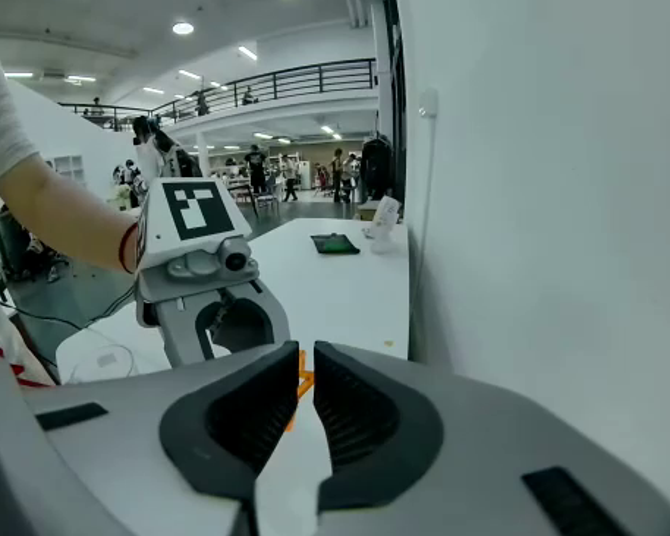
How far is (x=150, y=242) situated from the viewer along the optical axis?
119mm

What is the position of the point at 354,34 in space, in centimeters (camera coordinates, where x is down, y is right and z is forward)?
(-547.8, 66.4, 356.9)

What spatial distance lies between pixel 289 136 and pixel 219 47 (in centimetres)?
348.6

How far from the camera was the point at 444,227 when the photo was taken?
0.605 m

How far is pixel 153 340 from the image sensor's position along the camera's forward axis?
343mm

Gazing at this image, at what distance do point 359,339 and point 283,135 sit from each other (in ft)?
22.394

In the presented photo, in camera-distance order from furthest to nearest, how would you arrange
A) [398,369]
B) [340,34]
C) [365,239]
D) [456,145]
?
1. [340,34]
2. [365,239]
3. [456,145]
4. [398,369]

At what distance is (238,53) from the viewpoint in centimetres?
407.2

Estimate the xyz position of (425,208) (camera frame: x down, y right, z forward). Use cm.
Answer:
(-21.3, 34.3, 78.9)

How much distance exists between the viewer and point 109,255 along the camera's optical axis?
0.167m

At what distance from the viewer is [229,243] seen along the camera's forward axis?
166mm

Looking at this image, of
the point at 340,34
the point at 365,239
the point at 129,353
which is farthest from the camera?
the point at 340,34

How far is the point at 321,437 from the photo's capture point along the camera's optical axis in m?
0.248

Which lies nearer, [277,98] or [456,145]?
[456,145]

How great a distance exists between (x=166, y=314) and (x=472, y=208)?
51.8 centimetres

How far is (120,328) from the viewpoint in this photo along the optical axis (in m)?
0.346

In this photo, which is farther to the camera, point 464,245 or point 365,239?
point 365,239

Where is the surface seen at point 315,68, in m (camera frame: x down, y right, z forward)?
(-4.966, -0.336, 4.183)

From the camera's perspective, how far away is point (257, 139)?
5.800 m

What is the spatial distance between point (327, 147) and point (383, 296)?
19.815 ft

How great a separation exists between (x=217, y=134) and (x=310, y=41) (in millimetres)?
3980

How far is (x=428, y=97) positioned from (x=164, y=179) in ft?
2.606

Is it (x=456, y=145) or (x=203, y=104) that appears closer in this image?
(x=456, y=145)
